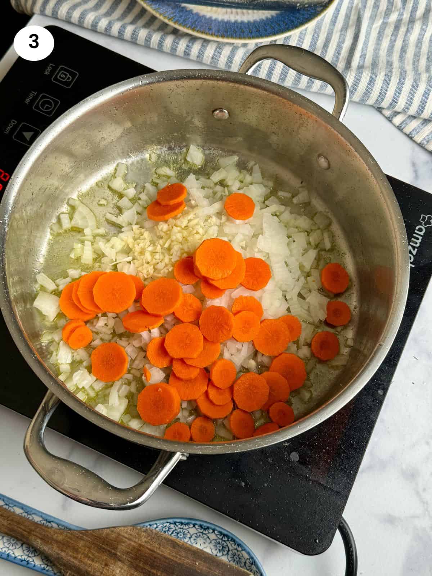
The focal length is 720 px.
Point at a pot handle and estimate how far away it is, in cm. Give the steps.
Position in the image: (83, 476)
Opposite edges: (24, 444), (151, 495)
Span in the image = √((151 - 24)² + (495 - 444)²) = 137 px
Physical span ≈ 9.1 cm
Distance from the camera = focal length × physical span / span in the image = 720 × 9.1 / 137 = 47.8 cm
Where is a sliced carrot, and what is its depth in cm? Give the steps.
Position in the image: (158, 404)
Opposite edges: (139, 414), (178, 393)
Span in the image = √((178 - 139)² + (414 - 393)²) = 44 px
Physical span ≈ 3.4 cm
Distance from the camera = focal length × physical span / span in the image = 720 × 3.4 / 44 = 55.6 cm
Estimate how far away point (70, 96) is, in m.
0.659
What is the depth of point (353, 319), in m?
0.602
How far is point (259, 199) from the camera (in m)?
0.642
